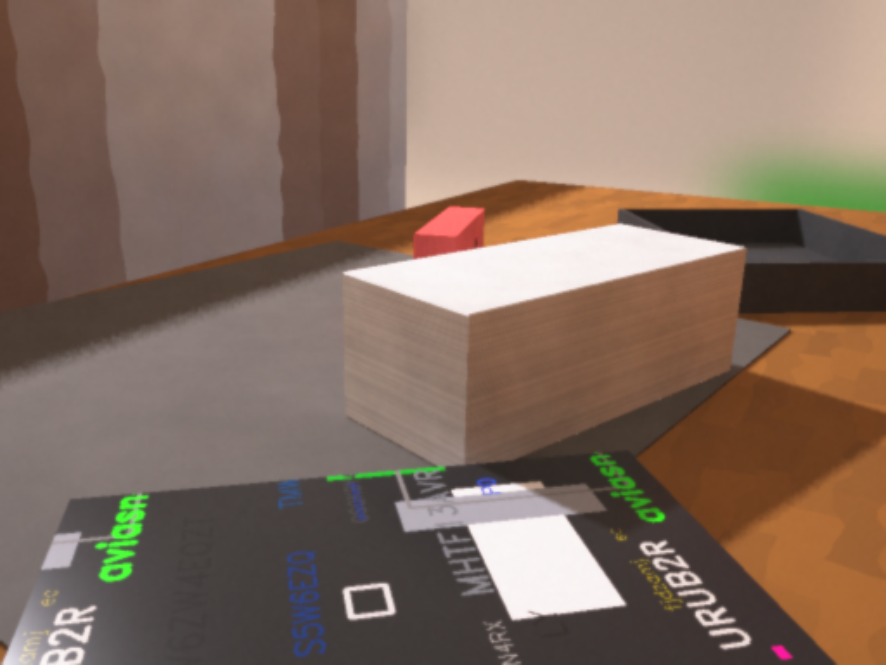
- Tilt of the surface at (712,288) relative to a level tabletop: 90°
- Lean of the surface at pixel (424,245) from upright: 1°
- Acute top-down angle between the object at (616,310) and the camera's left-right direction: 41°
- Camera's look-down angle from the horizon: 18°
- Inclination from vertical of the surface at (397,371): 0°
